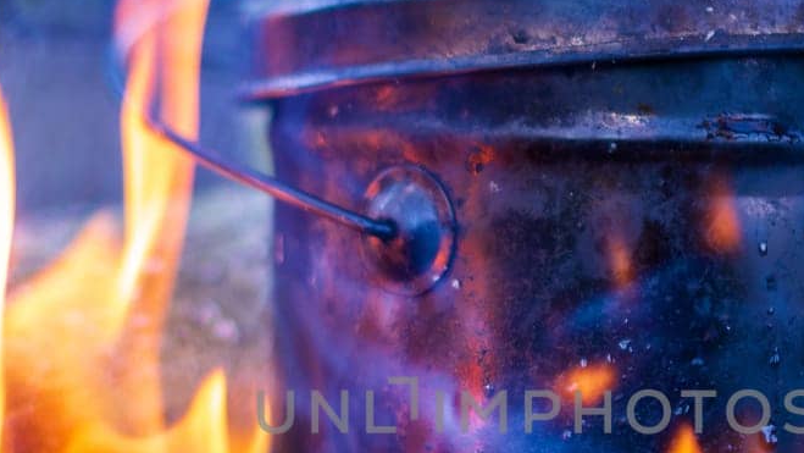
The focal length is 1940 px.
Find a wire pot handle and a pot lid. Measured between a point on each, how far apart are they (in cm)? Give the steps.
Wire pot handle: pixel (382, 220), depth ≈ 37.8 cm
Pot lid: pixel (796, 15), depth ≈ 34.6 cm
Offset in the image plane ≈ 8.3 cm
Depth offset = 37.8 - 34.6 = 3.2 cm
Distance = √(offset in the image plane² + depth offset²) = √(8.3² + 3.2²) = 8.9 cm
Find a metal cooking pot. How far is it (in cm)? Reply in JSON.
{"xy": [776, 252], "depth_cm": 35.4}
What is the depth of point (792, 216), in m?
0.353
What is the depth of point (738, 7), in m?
0.346
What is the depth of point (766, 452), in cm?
35.7
